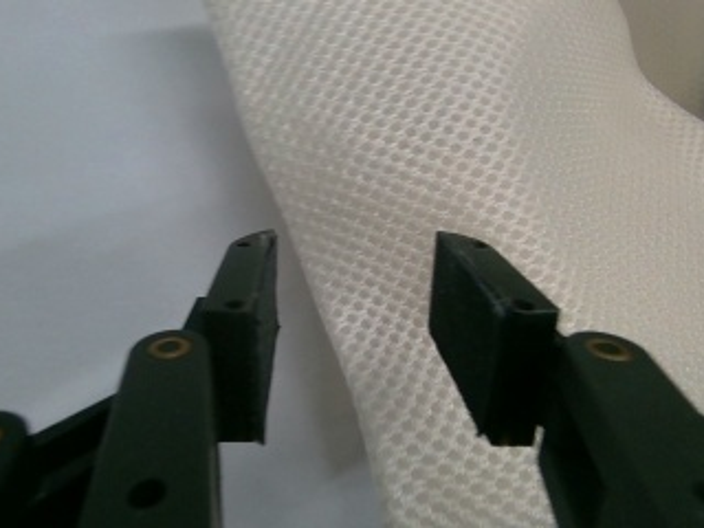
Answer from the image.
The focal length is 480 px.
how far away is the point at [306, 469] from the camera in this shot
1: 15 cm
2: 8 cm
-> 1
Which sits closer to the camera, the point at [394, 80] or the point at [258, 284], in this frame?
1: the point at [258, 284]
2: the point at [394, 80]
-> 1
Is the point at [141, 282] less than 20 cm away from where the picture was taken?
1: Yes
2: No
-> 1
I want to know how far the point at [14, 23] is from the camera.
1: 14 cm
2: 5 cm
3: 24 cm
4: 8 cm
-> 1
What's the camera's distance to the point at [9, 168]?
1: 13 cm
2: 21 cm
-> 1
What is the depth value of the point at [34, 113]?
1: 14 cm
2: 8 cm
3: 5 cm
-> 1
